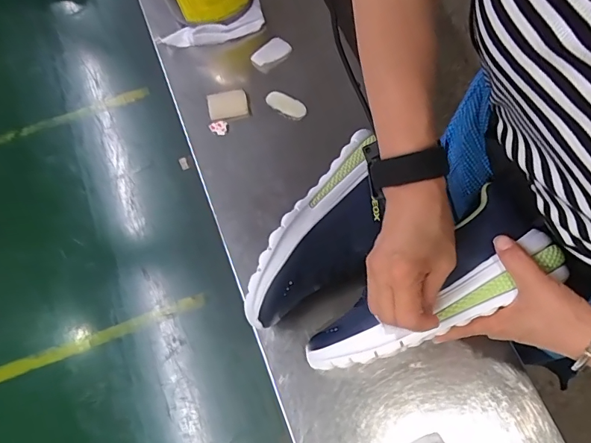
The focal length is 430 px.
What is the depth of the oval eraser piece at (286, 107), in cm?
60.2
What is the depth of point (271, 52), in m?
0.619
